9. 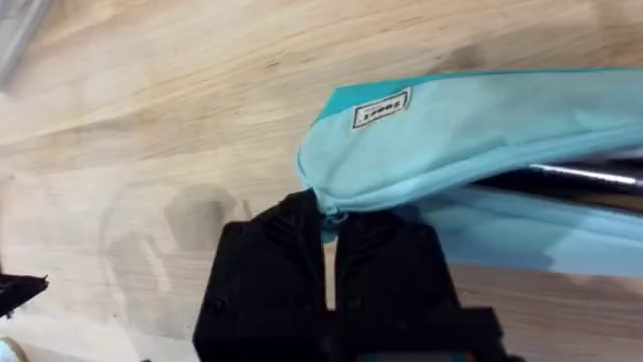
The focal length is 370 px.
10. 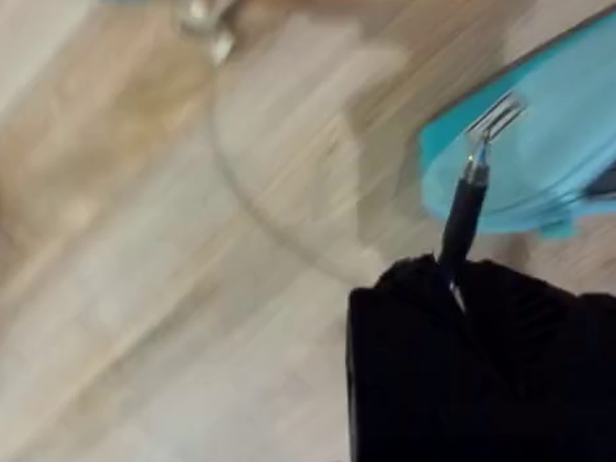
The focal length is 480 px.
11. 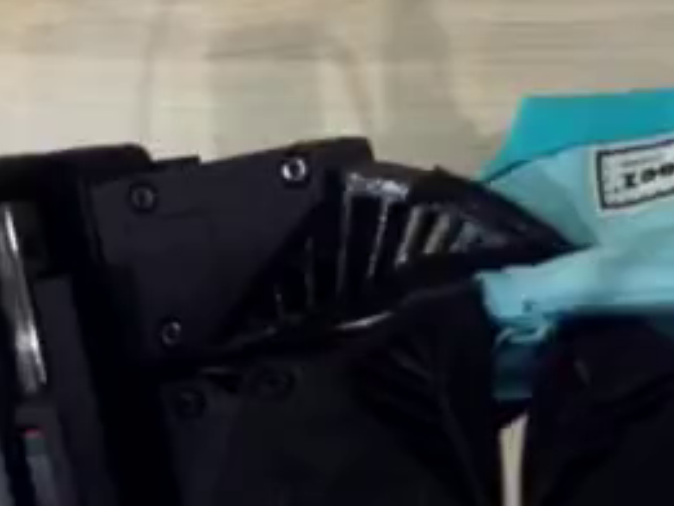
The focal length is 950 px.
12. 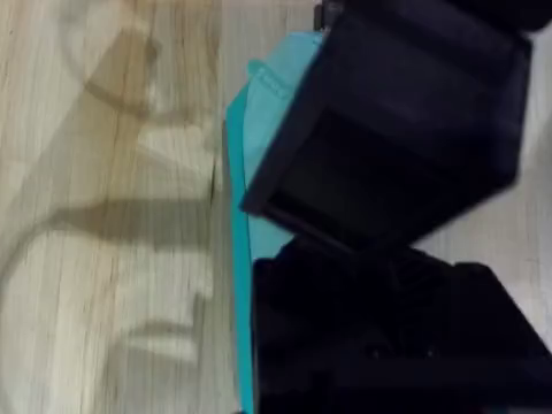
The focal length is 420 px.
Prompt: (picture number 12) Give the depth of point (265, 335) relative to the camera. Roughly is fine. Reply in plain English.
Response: Looks like 13 cm.

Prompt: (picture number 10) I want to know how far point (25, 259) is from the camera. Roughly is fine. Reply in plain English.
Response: Depth: 40 cm.

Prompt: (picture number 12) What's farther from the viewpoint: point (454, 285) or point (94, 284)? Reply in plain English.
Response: It would be point (94, 284).

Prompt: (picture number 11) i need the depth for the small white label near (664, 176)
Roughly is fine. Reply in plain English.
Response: Estimated at 20 cm.

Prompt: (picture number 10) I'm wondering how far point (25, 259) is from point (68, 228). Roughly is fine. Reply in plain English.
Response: Straight line: 5 cm.

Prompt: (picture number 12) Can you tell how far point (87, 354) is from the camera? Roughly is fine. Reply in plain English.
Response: It's roughly 25 cm from the lens.

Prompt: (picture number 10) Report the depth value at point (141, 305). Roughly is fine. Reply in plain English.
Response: Roughly 40 cm from the viewpoint.

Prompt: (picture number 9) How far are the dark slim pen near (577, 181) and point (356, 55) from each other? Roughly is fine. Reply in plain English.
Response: Straight line: 15 cm.

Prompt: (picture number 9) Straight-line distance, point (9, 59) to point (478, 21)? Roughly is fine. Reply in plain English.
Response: The distance is about 50 cm.

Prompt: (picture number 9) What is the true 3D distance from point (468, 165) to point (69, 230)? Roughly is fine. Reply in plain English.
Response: Approximately 45 cm.

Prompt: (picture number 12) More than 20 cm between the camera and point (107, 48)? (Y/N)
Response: Y

